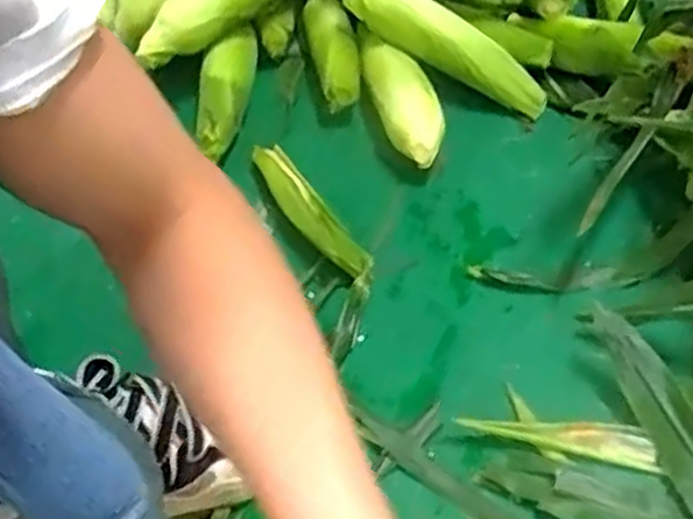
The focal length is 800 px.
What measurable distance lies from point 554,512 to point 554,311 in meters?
0.18

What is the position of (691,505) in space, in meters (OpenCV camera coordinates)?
(0.234, 0.167, 0.526)

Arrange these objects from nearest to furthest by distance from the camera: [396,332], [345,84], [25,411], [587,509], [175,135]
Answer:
[25,411]
[175,135]
[587,509]
[396,332]
[345,84]

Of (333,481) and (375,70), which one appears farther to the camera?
(375,70)

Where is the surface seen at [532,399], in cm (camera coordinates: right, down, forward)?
(14.5, 10.9, 61.5)

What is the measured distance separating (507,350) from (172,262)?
367 millimetres

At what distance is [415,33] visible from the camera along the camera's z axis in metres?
0.81

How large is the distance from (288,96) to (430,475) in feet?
1.58

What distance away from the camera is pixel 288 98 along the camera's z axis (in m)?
0.89

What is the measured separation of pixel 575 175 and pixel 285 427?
20.04 inches

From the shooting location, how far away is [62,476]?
336 millimetres

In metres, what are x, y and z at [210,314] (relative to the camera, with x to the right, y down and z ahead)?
(-0.058, 0.024, 0.353)

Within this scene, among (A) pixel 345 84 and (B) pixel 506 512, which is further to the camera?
(A) pixel 345 84

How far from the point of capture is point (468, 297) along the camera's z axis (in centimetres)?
68.2

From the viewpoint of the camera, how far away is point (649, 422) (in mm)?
554

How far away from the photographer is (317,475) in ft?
1.16

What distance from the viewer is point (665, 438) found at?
1.785 feet

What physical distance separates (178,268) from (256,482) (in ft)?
0.33

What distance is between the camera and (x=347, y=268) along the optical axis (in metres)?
0.69

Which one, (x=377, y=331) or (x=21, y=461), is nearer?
(x=21, y=461)

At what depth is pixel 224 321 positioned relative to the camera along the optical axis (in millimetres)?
353

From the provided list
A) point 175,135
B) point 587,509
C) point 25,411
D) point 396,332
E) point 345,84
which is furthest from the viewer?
point 345,84

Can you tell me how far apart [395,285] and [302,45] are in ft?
1.13
